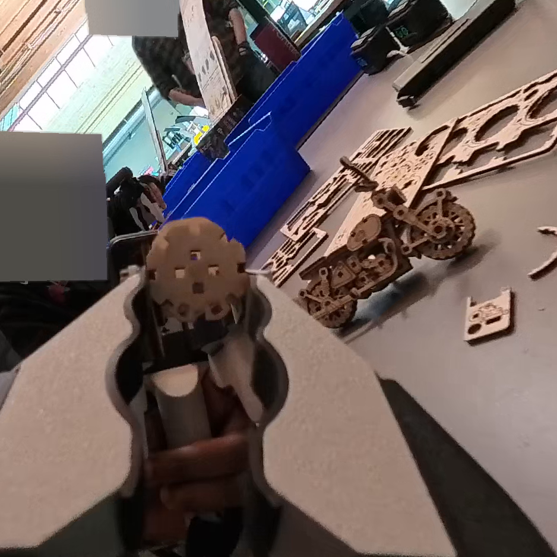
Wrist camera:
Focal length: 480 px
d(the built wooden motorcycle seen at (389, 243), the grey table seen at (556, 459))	0.17 meters
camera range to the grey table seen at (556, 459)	0.18 meters
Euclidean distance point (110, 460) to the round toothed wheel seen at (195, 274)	0.08 meters
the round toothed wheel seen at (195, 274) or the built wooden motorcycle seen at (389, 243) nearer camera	The round toothed wheel
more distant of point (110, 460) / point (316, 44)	Point (316, 44)
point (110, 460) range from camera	0.07 meters
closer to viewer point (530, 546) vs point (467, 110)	Point (530, 546)
